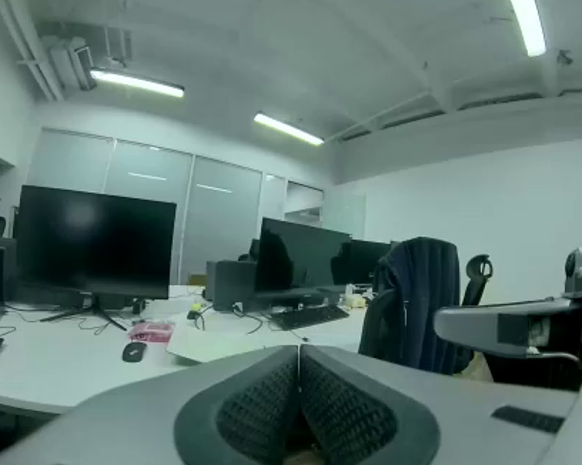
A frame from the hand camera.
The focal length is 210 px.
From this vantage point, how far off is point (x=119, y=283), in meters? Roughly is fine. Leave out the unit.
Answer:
0.68
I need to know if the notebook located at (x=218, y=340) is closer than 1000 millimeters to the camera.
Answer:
Yes
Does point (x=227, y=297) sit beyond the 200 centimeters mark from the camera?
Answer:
No
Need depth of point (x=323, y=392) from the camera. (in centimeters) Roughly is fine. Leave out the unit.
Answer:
9
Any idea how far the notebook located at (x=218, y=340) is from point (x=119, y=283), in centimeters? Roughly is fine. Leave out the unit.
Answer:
44
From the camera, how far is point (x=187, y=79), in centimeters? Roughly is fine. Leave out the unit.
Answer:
320
